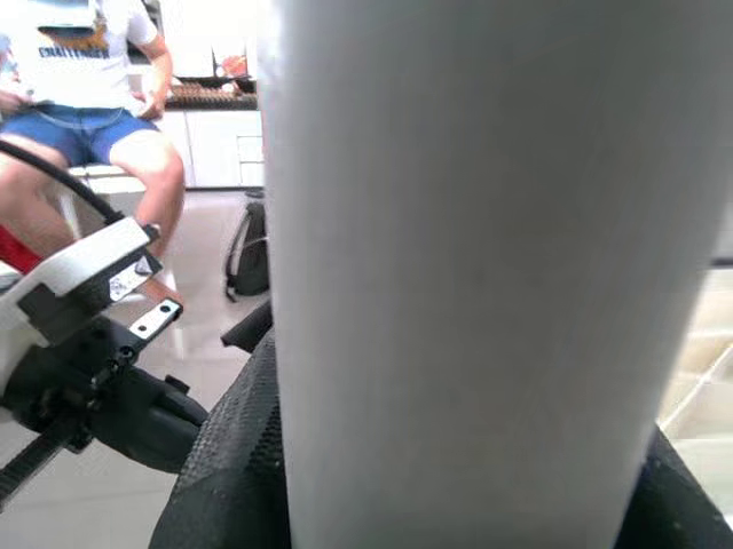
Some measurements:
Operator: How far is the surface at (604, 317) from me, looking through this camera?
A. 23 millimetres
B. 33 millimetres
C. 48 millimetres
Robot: C.
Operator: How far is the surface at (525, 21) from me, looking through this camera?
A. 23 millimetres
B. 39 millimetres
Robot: B.
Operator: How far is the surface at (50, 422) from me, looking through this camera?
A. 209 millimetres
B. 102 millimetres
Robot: A.
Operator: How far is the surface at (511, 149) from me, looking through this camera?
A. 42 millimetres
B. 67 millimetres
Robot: A.
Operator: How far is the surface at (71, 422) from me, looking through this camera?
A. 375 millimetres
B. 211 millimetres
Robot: B.
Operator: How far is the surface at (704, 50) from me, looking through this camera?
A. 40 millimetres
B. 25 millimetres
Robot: A.
